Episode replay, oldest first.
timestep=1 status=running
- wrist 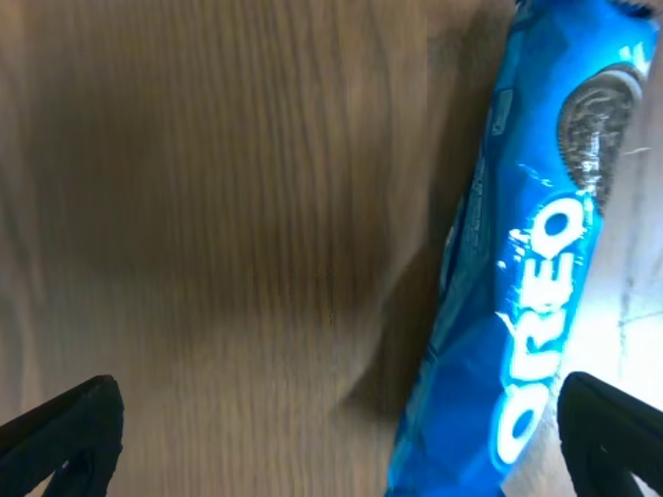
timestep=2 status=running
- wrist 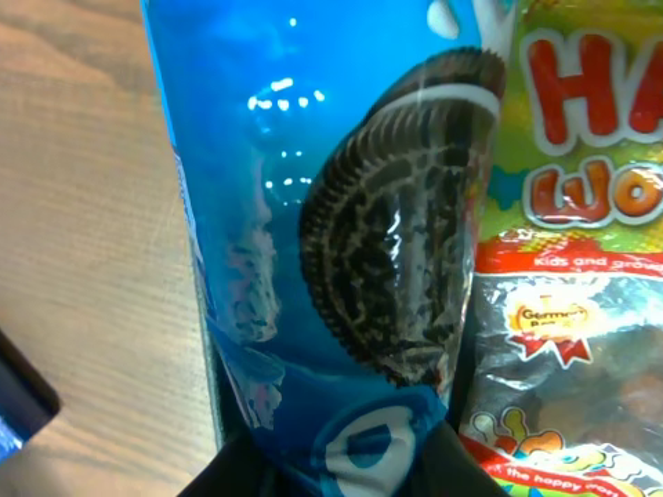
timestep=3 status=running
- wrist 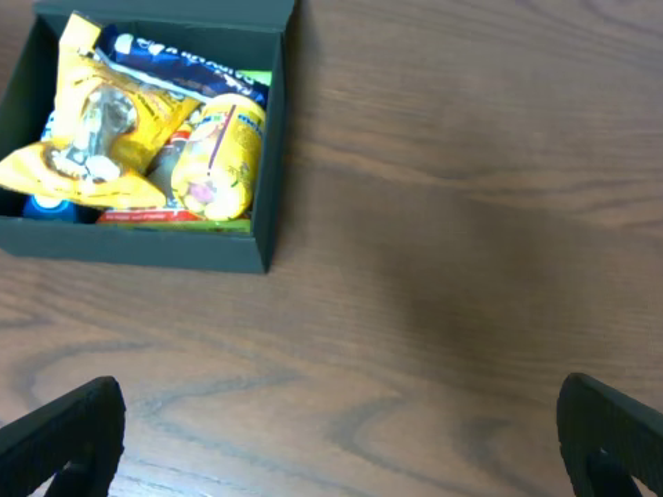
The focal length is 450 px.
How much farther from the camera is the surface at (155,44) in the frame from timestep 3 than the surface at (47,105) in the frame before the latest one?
7.3 inches
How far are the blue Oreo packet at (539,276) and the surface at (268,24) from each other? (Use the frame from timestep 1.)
5.6 inches
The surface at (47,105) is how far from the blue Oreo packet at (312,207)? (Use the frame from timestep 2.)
6.3 inches
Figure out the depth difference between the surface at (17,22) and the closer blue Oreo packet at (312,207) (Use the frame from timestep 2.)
4.1 inches
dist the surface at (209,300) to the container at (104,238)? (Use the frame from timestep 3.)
3.5 inches
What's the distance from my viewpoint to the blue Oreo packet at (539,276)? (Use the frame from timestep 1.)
5.3 inches
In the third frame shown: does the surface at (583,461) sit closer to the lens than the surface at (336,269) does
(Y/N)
Y
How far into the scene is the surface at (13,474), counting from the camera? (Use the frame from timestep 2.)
9.7 inches
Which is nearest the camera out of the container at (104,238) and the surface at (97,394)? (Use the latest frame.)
The surface at (97,394)
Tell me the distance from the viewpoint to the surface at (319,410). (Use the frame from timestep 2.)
2.4 inches
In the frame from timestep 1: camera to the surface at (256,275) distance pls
7.6 inches
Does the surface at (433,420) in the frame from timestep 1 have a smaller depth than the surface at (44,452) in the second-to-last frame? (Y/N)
Y
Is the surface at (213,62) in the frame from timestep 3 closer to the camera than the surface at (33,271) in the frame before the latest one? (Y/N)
N
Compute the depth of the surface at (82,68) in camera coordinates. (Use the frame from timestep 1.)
7.9 inches
